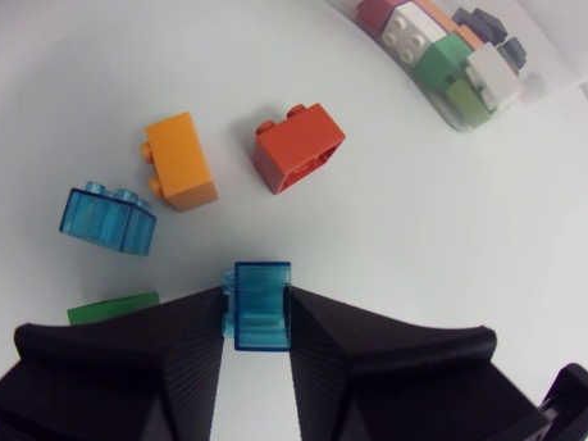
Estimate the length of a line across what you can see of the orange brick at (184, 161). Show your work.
Actual span ~ 1.8 cm
Edge pixels: (157, 171), (203, 155)
Apparent span = sqrt((203 - 157)**2 + (171 - 155)**2) = 49 px
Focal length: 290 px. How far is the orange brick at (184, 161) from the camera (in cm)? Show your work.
Distance from the camera = focal length * actual span / apparent span = 290 * 1.8 / 49 = 10.7 cm
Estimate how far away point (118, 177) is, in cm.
13.3
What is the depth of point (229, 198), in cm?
13.5
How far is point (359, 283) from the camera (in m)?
0.131
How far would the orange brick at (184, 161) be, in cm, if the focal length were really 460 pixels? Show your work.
Distance from the camera = focal length * actual span / apparent span = 460 * 1.8 / 49 = 16.9 cm
